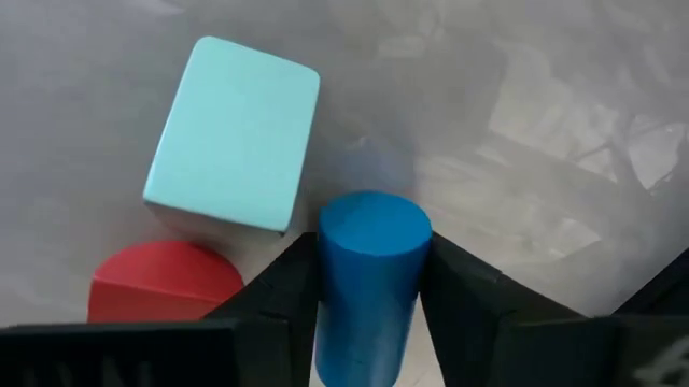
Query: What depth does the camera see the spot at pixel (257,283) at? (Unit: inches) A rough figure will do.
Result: 3 inches
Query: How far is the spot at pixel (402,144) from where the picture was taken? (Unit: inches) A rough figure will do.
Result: 4 inches
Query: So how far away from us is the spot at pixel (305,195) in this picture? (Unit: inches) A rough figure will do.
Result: 5 inches
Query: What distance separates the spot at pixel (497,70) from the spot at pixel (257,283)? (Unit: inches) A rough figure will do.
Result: 4 inches
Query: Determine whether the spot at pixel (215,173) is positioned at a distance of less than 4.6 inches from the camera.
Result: yes
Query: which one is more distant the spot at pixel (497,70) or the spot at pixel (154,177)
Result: the spot at pixel (497,70)
